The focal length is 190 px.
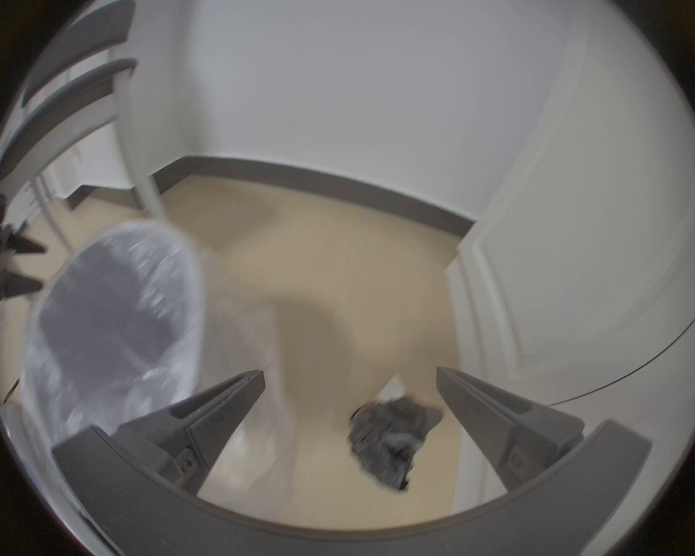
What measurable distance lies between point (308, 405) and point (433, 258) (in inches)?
19.76

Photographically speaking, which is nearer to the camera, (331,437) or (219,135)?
(331,437)

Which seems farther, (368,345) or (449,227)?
(449,227)

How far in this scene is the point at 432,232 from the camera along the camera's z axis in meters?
0.637

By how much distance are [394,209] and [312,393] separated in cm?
59.4

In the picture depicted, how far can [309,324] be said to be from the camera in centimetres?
34.7

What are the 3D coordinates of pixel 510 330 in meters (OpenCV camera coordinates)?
(0.252, 0.081, 0.230)

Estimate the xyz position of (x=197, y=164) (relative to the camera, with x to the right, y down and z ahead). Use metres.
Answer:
(-0.632, -0.474, 0.569)

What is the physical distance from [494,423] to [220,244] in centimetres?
54.8

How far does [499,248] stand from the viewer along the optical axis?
293mm

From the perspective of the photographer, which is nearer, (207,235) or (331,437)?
(331,437)

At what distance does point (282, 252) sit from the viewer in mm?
442

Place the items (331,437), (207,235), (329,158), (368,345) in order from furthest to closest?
(329,158) → (207,235) → (368,345) → (331,437)

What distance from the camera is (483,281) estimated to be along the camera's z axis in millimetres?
320

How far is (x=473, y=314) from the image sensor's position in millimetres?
341

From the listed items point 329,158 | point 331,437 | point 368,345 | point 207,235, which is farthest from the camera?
point 329,158

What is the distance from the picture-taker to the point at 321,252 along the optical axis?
46.6 cm

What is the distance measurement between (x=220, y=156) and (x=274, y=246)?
496 mm

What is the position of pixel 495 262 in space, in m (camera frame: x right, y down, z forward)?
(0.278, -0.030, 0.300)

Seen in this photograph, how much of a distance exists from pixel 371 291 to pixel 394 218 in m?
0.348

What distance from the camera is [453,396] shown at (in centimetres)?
7.5

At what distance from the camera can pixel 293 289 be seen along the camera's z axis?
38.6 cm

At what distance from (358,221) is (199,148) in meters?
0.704
